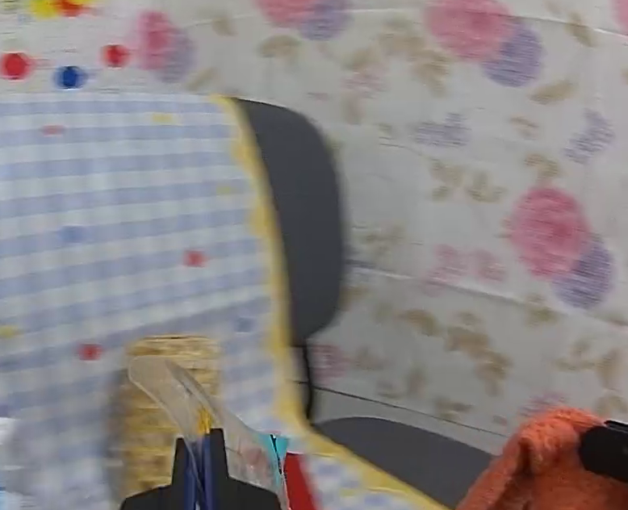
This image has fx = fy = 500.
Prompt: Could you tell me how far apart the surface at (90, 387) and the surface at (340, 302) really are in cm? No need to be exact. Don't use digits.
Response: Thirty-one centimetres.

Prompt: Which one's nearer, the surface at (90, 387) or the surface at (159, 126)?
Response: The surface at (90, 387).

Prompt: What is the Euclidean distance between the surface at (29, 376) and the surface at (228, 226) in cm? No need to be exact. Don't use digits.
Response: Twenty-three centimetres.

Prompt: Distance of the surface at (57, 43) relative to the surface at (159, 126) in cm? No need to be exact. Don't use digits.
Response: Thirty-one centimetres.

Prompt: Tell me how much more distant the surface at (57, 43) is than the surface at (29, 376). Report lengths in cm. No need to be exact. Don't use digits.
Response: Twenty-five centimetres.

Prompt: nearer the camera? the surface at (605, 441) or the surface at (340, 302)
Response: The surface at (605, 441).

